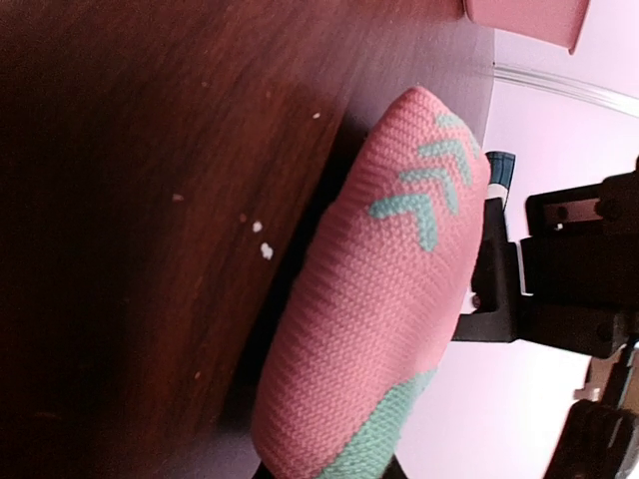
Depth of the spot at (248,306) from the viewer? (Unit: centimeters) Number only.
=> 7
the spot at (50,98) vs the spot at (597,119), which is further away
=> spot at (597,119)
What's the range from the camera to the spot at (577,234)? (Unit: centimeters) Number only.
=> 11
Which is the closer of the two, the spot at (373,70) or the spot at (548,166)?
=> spot at (373,70)
